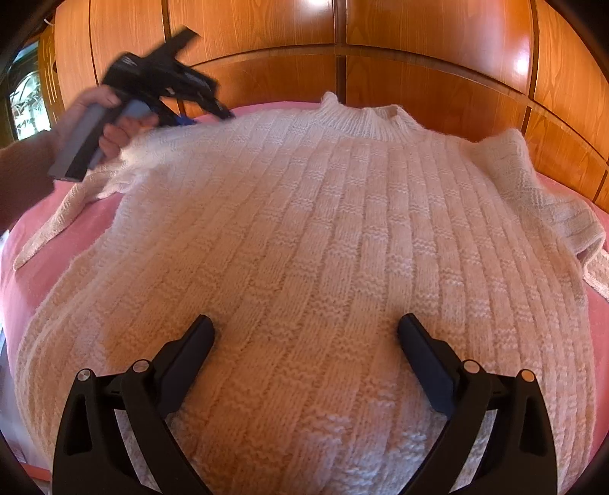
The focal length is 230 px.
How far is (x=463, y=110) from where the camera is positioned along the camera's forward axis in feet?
0.954

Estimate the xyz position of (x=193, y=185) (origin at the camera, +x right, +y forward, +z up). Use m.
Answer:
(-0.107, 0.207, 0.068)

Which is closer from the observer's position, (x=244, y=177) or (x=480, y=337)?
(x=480, y=337)

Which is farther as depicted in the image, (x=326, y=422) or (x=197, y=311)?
(x=197, y=311)

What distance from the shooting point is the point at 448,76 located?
0.256 metres

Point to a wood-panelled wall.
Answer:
[419,46]

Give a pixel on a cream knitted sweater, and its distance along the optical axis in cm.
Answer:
(324, 229), 15.4 cm

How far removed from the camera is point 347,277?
12.7 cm

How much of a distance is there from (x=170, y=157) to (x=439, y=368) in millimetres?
324

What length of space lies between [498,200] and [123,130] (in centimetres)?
37.9

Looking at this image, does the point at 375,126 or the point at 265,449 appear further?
the point at 375,126

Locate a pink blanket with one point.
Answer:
[69, 236]

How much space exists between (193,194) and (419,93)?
0.396 meters

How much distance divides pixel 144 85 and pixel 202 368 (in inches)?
10.53

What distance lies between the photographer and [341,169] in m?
0.206

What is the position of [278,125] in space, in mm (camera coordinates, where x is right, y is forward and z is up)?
(-31, 268, 165)

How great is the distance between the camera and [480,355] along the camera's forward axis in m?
0.086

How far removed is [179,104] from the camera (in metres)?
0.441

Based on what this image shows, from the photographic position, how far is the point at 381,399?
0.083m

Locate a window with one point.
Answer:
(27, 103)

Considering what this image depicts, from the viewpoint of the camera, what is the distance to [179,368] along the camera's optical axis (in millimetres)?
75
